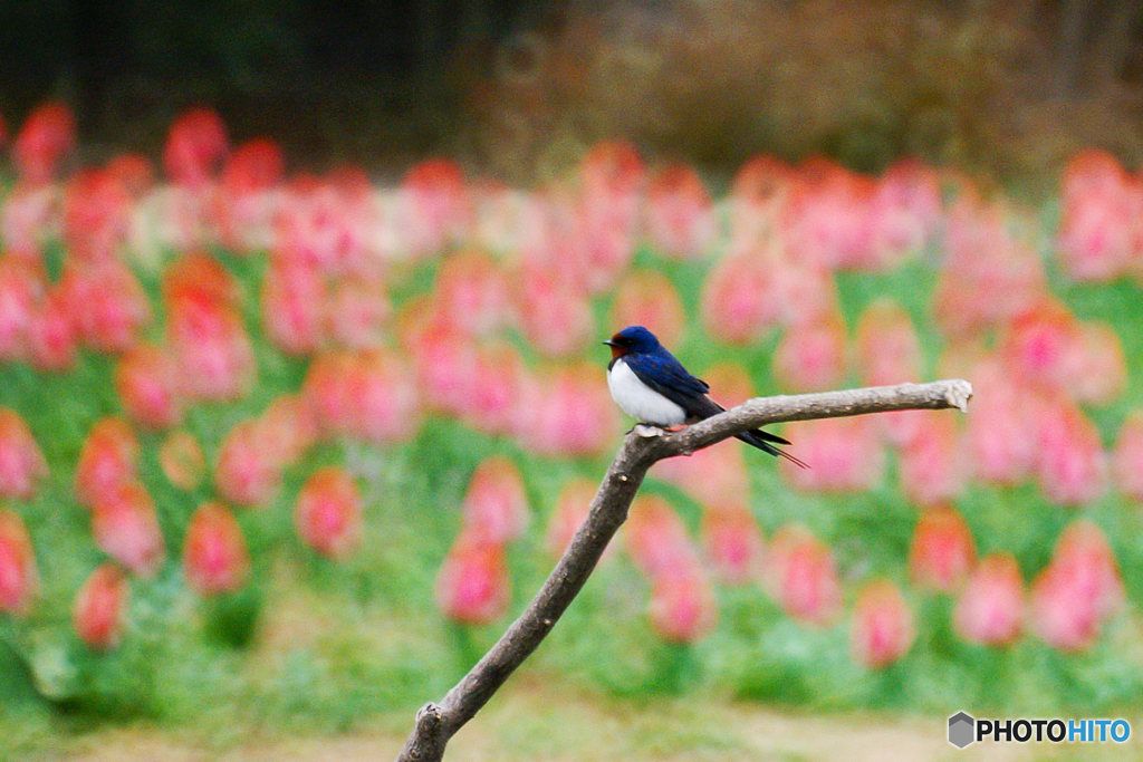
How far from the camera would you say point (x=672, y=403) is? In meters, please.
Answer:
1.190 meters.
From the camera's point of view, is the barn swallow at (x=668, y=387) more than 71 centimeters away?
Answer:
Yes.
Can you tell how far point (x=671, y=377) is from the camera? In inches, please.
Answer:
47.0 inches.
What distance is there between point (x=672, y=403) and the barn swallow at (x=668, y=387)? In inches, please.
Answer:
0.4 inches.
